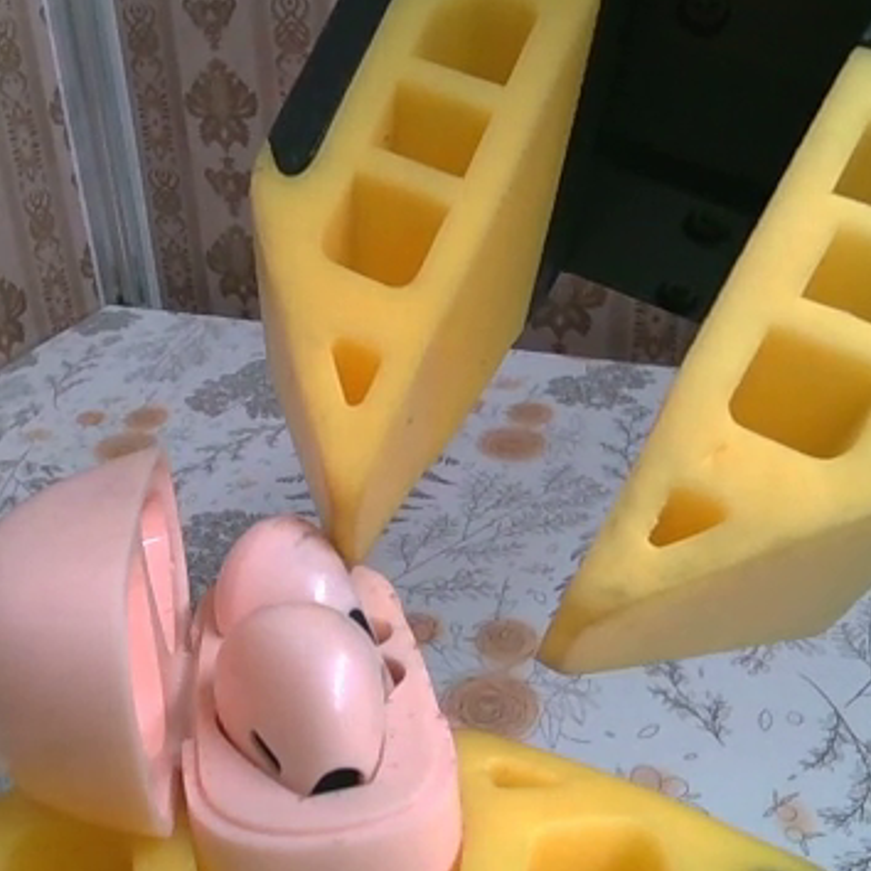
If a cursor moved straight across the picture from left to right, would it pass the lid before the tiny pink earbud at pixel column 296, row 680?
Yes.
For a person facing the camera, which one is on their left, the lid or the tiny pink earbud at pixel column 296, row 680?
The tiny pink earbud.
